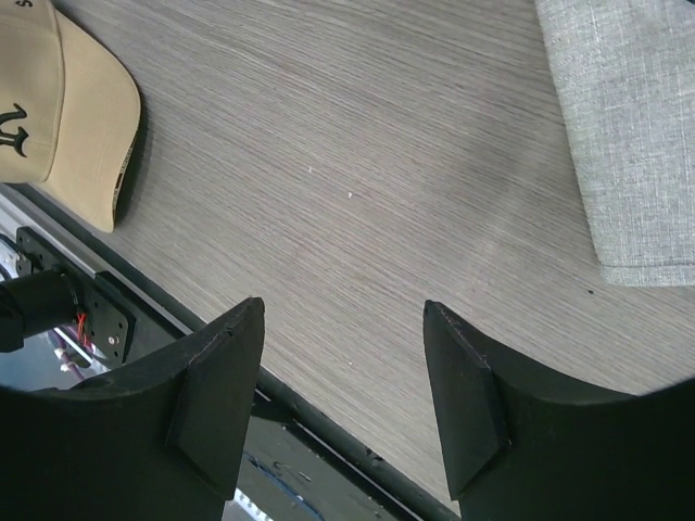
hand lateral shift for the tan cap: 0.24 m to the left
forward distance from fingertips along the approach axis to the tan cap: 0.25 m
